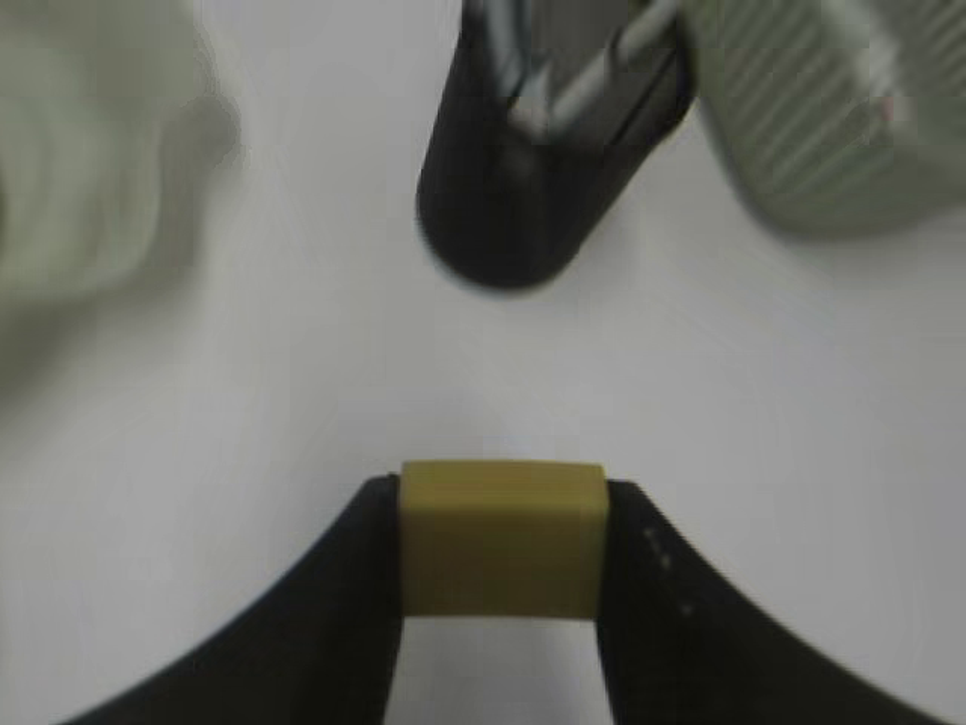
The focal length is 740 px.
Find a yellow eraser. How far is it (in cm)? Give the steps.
Location: (501, 561)
Opposite edges: (401, 537), (604, 541)
Span in pixels = √((604 − 401)² + (541 − 537)²) = 203 px
Actual span ≈ 2.9 cm
Distance = focal length × actual span / span in pixels = 740 × 2.9 / 203 = 10.6 cm
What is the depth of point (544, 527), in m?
0.104
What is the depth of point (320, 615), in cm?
7.9
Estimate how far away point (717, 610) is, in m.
0.080
